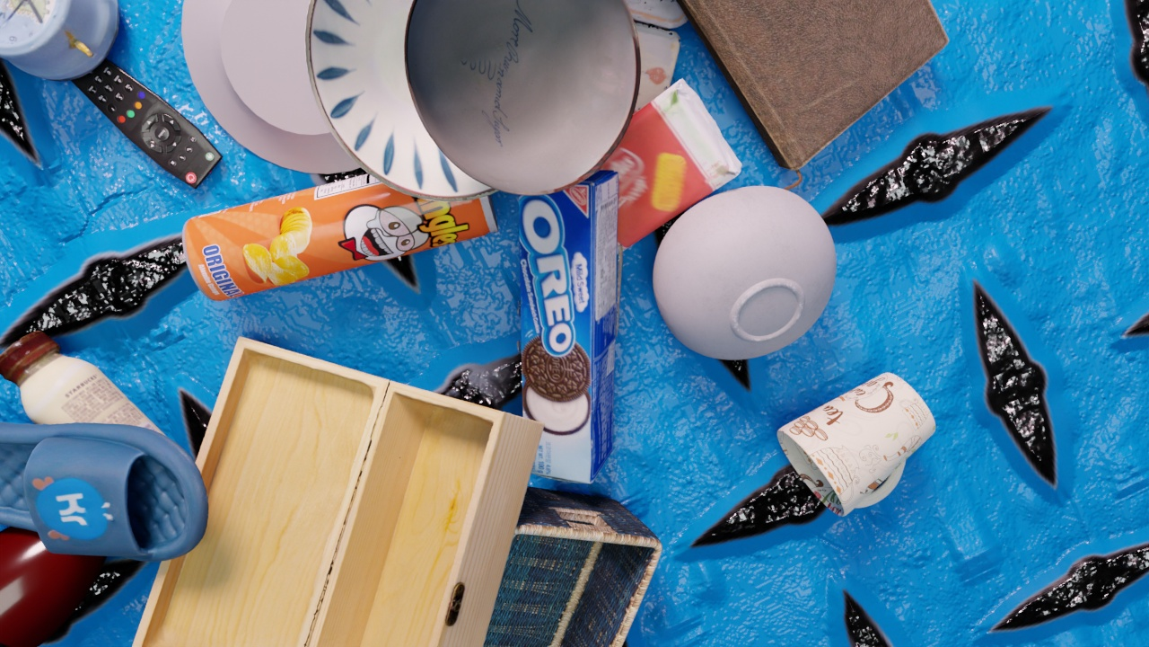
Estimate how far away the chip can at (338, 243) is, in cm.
59.3
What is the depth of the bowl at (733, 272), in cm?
59.1
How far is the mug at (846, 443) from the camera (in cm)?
65.6
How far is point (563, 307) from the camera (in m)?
0.570
